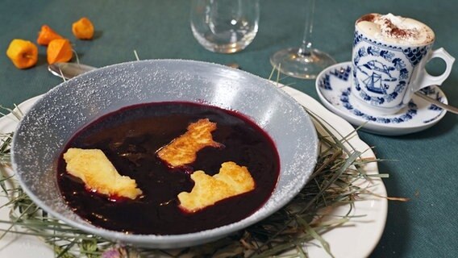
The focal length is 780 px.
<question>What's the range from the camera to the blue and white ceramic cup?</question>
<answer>74.3 cm</answer>
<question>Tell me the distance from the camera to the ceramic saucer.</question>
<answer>74.6 cm</answer>
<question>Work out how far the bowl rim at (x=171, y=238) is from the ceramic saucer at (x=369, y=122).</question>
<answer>27.8 cm</answer>
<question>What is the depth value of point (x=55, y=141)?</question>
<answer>66.0 cm</answer>
